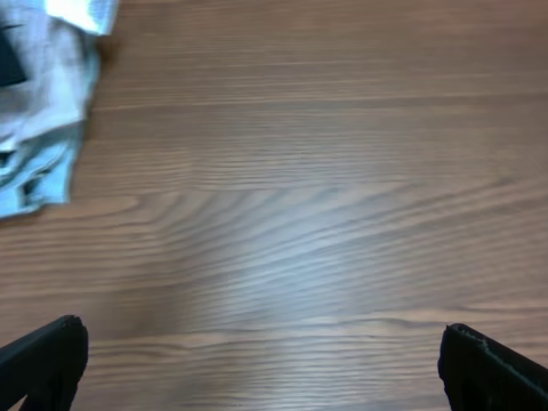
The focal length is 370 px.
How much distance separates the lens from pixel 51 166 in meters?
0.312

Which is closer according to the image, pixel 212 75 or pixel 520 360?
pixel 520 360

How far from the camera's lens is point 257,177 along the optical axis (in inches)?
13.86

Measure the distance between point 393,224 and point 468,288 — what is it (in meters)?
0.092

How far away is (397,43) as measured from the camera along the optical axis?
0.407 m

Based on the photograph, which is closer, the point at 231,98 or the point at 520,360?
the point at 520,360

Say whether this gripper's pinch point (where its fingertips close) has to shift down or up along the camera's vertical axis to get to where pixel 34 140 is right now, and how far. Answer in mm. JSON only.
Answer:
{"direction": "up", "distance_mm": 85}

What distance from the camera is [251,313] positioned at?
322 millimetres

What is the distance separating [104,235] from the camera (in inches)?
12.70

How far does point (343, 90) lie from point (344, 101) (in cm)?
1.2

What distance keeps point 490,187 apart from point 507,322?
0.430 ft

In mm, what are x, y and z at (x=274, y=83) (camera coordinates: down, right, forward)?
(-124, 0, 378)

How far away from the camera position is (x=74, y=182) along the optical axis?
33.0 centimetres

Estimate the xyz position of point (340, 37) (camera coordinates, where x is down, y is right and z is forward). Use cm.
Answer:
(-18.2, 7.2, 40.0)

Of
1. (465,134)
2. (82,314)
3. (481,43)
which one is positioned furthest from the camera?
(481,43)

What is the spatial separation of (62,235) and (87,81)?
146 mm

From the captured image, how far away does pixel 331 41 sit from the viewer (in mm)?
397

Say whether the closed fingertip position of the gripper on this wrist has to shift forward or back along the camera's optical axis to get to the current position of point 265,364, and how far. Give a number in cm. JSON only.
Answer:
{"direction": "forward", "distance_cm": 21.8}

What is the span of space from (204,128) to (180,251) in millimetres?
120

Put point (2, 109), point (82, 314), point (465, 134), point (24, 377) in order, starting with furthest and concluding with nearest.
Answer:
point (465, 134)
point (82, 314)
point (2, 109)
point (24, 377)

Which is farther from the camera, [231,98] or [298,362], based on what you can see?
[231,98]

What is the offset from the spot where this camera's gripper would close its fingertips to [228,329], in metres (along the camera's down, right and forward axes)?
(0.072, -0.036, 0.222)

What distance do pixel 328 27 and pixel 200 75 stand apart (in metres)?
0.150

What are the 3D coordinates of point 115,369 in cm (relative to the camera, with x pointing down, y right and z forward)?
(13.4, -13.0, 29.9)

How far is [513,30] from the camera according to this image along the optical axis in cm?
43.0

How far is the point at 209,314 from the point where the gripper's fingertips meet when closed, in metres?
0.237

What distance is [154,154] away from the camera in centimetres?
34.5
